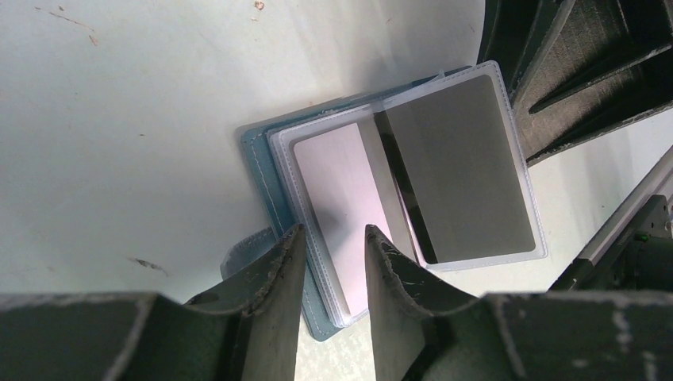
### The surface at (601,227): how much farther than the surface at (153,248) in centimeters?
19.7 cm.

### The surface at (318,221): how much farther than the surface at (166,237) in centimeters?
2.2 cm.

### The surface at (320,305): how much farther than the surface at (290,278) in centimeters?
6.0 cm.

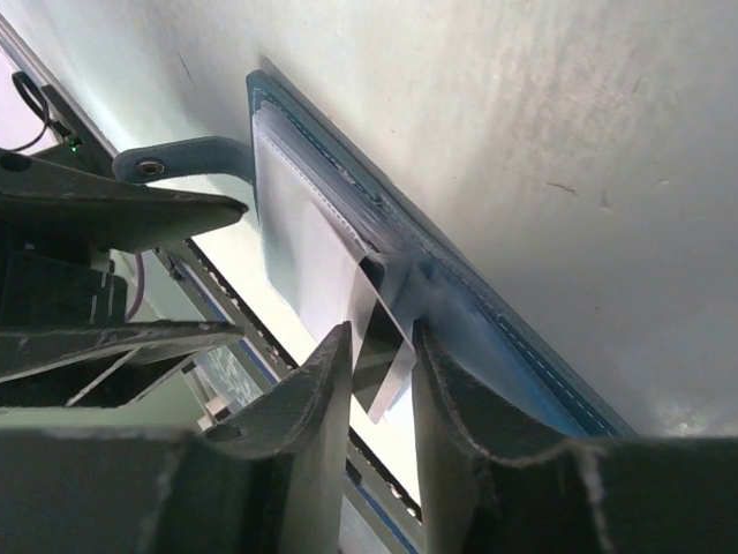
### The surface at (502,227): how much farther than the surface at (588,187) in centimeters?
2.2 cm.

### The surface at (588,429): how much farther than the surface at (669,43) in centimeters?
4.5 cm.

